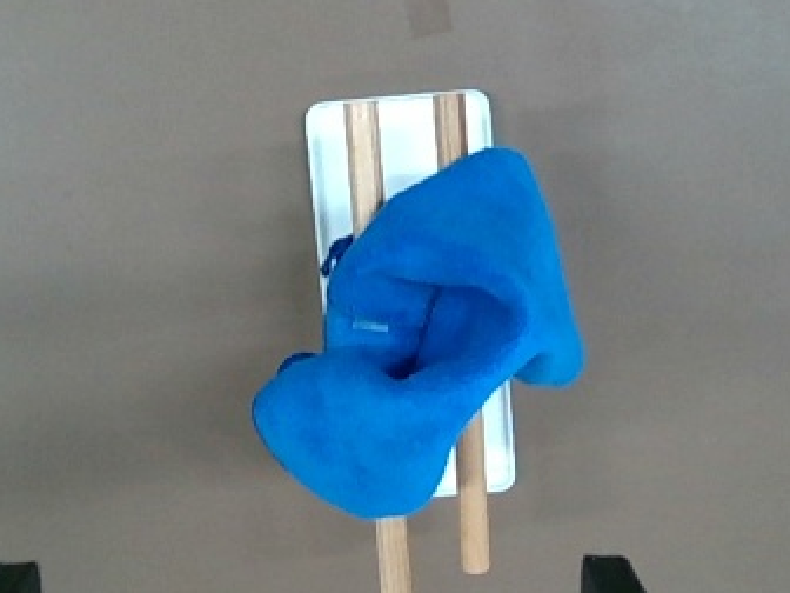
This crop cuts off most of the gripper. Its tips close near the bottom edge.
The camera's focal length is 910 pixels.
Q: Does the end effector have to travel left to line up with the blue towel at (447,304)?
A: Nope.
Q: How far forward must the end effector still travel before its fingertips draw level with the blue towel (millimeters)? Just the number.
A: 212
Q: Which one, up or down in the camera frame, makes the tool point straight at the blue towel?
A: up
